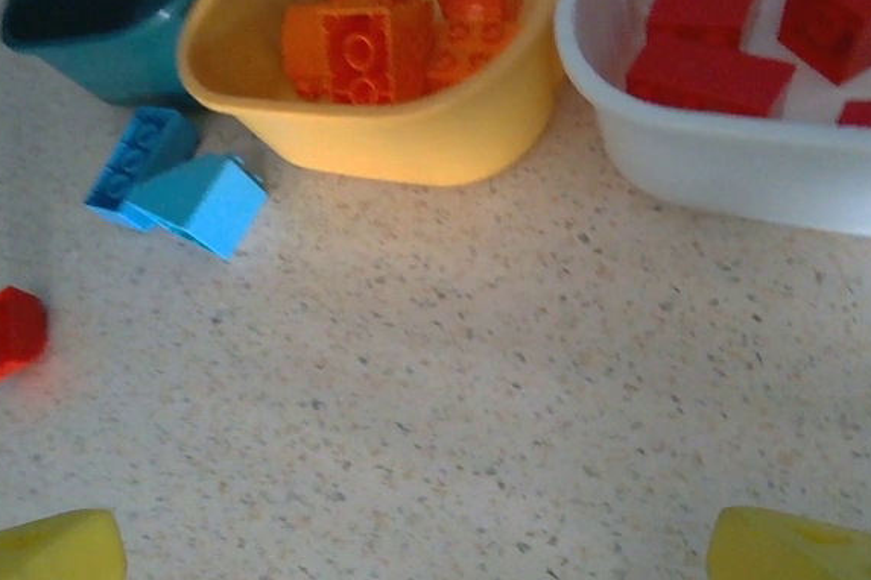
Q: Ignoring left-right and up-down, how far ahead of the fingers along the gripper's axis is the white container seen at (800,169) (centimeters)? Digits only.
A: 9.0
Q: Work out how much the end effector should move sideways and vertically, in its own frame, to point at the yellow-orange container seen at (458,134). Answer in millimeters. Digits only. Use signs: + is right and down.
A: [+17, -38]
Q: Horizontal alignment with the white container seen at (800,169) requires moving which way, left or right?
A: right
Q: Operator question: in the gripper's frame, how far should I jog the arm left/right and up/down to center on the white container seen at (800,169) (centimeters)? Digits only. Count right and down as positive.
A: [+10.3, -3.9]
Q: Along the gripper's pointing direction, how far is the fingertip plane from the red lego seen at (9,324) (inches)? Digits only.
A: 7.8
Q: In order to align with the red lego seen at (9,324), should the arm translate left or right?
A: left
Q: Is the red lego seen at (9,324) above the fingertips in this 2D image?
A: yes
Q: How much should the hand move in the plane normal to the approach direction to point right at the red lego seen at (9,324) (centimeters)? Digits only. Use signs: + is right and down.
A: [-20.3, +6.2]
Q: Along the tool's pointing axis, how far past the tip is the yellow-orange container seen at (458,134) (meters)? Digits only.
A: 0.147
